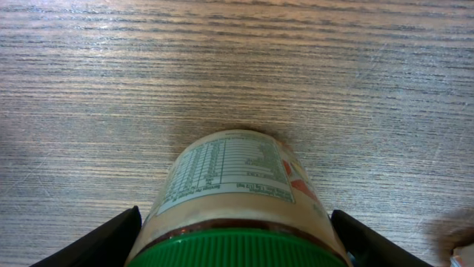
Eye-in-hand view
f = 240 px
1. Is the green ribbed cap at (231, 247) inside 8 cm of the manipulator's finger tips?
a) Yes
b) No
a
